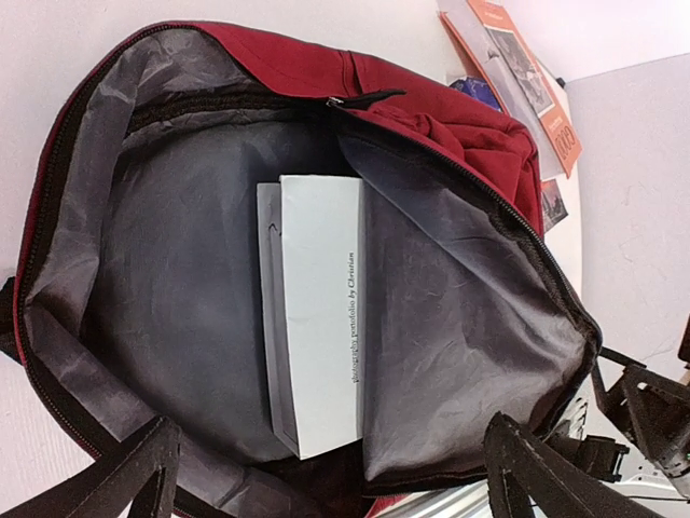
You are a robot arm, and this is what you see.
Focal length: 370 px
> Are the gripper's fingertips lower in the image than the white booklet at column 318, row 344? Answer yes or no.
yes
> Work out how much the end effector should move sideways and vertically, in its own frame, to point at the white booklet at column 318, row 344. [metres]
left 0.011 meters; down 0.053 meters
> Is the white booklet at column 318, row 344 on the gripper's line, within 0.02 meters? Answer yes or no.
no
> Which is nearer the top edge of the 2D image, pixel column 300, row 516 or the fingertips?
the fingertips
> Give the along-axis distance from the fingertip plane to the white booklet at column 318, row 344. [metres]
0.105 meters
